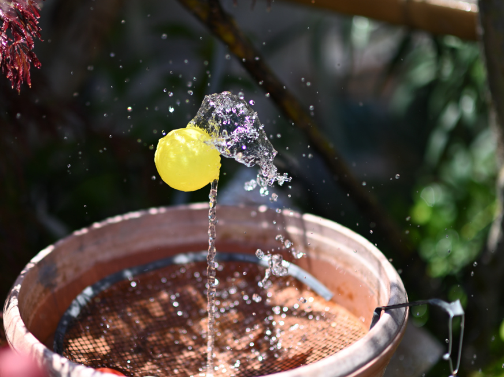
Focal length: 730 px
The camera is separated from the spot at pixel [169, 341] by 788 millimeters.
Of the metal hook and the mesh grid inside pot at pixel [178, 322], the more distant from the viewpoint is the mesh grid inside pot.
The yellow ball is at a depth of 658 millimeters.
From the viewpoint of this photo, the water stream at pixel [249, 152] is 745 millimeters away.
Weighing the spot at pixel [205, 148] against the spot at pixel [266, 305] for camera distance, the nearer is the spot at pixel [205, 148].
Taking depth into account, the yellow ball at pixel [187, 159] and the water stream at pixel [249, 152] are 107 millimeters apart.
Going straight from the mesh grid inside pot at pixel [178, 322] to the metal hook at pixel [444, 305] covers 288 millimeters.
The distance from the spot at pixel [354, 328] to the spot at pixel [266, 305] is 114 millimeters.
